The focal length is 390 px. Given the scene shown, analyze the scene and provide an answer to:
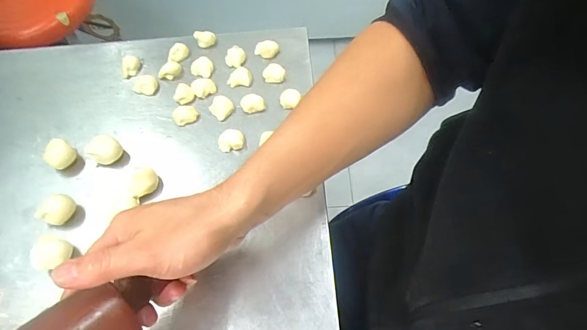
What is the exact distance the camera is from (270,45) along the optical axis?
1.716 ft

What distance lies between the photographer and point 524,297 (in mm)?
235

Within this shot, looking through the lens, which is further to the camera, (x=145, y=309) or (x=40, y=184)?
(x=40, y=184)

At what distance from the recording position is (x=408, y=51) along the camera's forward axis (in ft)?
1.097

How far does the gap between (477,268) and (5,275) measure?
44.6 centimetres

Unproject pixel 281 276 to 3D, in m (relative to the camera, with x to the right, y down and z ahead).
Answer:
(-0.012, 0.111, 0.383)

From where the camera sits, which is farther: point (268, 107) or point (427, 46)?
point (268, 107)

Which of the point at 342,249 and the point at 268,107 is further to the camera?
the point at 342,249

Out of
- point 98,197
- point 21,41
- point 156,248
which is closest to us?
point 156,248

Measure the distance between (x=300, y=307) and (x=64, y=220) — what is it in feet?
0.886

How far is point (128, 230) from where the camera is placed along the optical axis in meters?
0.281

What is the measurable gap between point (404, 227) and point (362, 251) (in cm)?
9.4

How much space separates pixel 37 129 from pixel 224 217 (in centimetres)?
34.5

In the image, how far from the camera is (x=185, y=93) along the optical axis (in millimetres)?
499

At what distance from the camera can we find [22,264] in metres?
0.401

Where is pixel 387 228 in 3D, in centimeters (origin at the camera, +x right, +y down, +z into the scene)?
(12.0, 8.1, 49.1)

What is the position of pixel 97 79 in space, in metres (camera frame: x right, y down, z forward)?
(-0.264, -0.116, 0.521)

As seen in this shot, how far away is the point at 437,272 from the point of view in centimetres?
28.6

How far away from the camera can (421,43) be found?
1.034 feet

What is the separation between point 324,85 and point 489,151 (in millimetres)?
143

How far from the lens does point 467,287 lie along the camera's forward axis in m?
0.262

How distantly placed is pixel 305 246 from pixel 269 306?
2.69 inches

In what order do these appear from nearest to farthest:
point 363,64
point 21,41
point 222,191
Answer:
point 222,191 < point 363,64 < point 21,41
